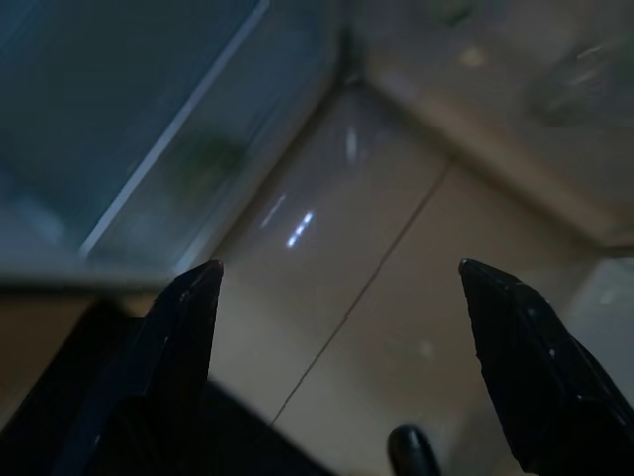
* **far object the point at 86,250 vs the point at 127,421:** the point at 86,250
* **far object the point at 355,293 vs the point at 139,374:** the point at 355,293
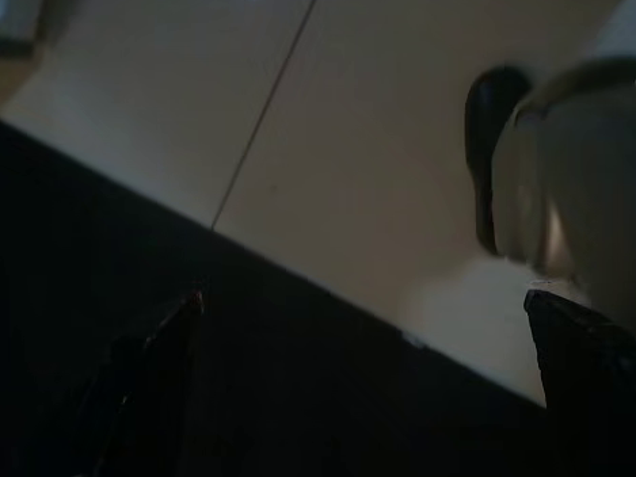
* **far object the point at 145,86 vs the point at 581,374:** the point at 145,86
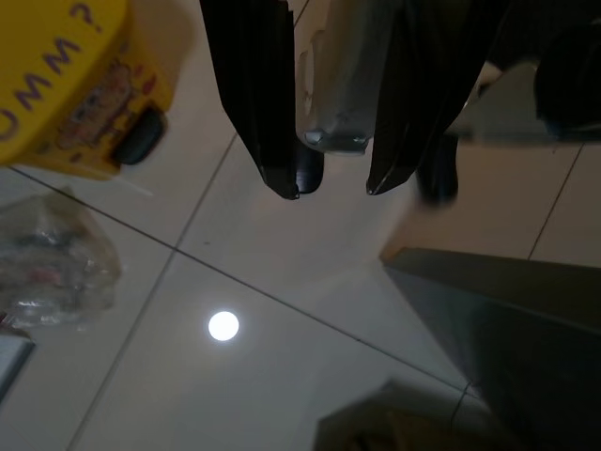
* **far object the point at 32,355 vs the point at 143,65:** the point at 32,355
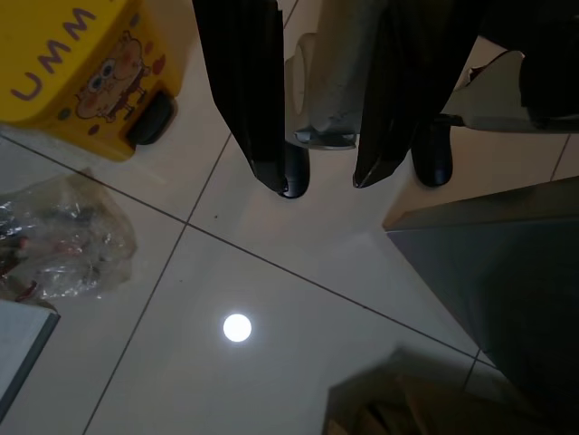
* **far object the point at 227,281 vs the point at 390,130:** the point at 227,281
